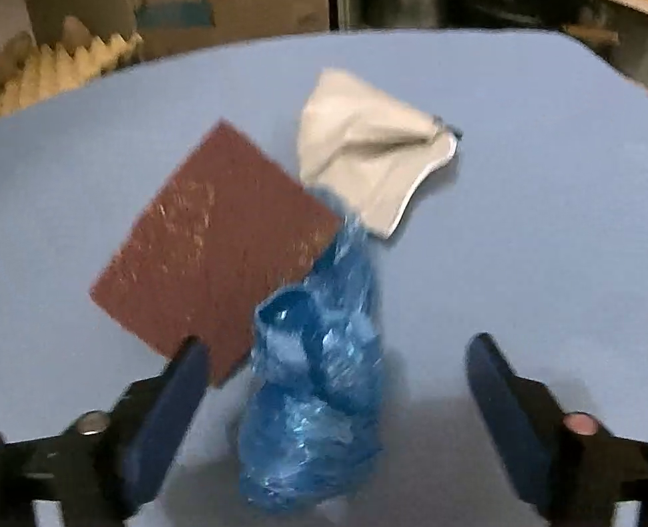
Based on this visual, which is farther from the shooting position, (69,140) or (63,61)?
(63,61)

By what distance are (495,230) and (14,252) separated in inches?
10.82

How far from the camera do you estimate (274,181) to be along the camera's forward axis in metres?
0.15

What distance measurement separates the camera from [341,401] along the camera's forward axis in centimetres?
10.1

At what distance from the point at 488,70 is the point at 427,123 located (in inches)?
6.43

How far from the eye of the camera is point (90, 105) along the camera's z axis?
302mm

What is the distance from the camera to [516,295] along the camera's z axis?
0.17 meters

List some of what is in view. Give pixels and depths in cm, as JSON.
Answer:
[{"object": "desk", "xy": [568, 225], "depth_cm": 19.4}, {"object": "blue bag", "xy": [311, 379], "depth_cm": 10.4}]

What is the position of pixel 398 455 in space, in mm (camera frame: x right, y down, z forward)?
(25, 67, 131)

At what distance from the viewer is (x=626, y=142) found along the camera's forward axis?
245mm

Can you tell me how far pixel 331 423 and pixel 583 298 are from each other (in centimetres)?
13.8

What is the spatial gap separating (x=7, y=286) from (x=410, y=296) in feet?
0.71

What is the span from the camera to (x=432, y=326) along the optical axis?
0.534 feet

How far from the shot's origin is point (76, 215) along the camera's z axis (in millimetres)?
215

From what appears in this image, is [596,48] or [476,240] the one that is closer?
[476,240]

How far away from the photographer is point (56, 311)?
17.3 cm

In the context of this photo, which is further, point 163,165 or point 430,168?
point 163,165

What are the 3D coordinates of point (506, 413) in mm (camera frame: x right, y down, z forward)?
(41, 34, 82)
